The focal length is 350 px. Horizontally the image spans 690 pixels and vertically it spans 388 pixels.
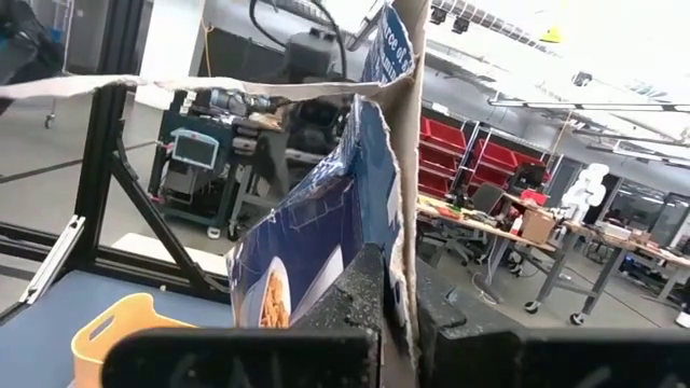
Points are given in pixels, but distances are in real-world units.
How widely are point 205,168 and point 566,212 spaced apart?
3.55 metres

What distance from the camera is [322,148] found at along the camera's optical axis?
0.43m

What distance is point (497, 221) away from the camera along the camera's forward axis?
3.89m

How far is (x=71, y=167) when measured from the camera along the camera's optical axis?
321.8 centimetres

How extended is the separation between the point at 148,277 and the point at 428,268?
2.390 ft

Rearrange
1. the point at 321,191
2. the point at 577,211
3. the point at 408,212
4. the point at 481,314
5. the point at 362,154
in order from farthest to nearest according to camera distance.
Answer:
the point at 577,211, the point at 321,191, the point at 362,154, the point at 408,212, the point at 481,314

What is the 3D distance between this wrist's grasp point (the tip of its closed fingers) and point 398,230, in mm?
20

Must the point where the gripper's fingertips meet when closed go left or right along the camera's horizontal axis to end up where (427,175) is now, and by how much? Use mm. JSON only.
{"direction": "right", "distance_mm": 1133}

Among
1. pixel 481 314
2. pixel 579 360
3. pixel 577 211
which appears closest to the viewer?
pixel 579 360

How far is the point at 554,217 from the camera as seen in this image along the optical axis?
3.54m

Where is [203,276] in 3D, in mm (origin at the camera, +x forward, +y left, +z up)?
(695, 285, -164)

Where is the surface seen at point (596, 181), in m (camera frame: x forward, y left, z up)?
(3.441, -2.513, 0.130)

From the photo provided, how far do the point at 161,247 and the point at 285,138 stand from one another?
0.57m

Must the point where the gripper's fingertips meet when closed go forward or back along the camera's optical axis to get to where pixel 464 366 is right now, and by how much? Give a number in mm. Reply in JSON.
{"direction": "back", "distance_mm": 61}

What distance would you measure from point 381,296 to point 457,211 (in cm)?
388.5

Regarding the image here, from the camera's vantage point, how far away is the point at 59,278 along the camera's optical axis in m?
0.61

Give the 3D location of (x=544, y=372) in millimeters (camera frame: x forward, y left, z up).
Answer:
(35, -20, -18)

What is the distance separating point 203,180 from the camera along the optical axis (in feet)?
9.45

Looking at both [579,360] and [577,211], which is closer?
[579,360]

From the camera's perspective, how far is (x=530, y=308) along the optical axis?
3735 mm

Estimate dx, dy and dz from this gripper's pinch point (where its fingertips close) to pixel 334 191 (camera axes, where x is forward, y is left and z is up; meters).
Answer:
(0.036, 0.015, 0.020)

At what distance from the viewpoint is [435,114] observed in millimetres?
5170

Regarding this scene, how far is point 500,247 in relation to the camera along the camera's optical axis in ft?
13.19

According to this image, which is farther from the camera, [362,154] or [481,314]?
[362,154]

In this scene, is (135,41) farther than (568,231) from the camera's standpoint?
No

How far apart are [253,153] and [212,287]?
40.3 cm

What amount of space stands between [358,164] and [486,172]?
528.6 centimetres
